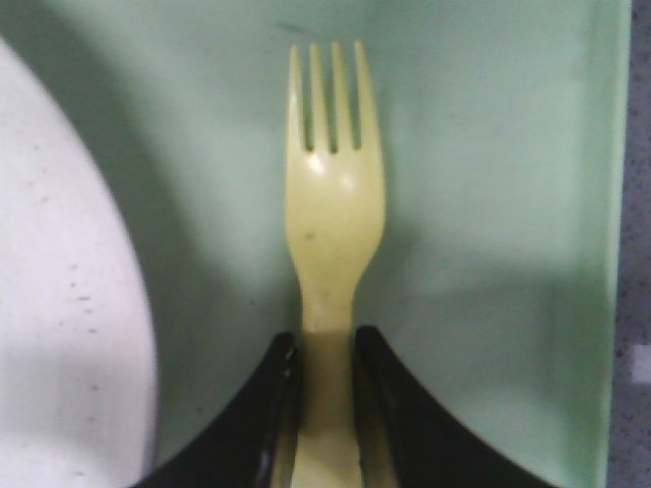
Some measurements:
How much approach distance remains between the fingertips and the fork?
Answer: 0.015 m.
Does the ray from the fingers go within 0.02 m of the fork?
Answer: No.
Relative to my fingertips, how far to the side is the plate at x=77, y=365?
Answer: 0.060 m left.
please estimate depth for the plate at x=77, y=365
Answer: 0.118 m.
